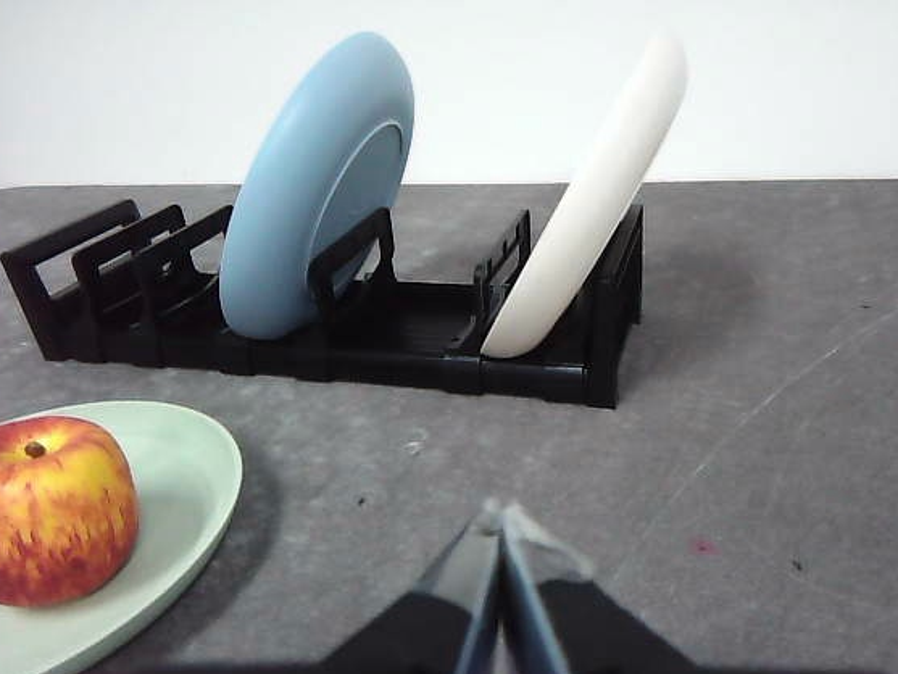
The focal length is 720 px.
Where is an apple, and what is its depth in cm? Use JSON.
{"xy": [55, 490], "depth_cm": 27.5}
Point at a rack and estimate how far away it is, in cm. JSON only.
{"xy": [141, 307], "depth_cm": 50.6}
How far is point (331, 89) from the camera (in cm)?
35.7
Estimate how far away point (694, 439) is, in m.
0.369
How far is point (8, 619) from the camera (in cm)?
30.2
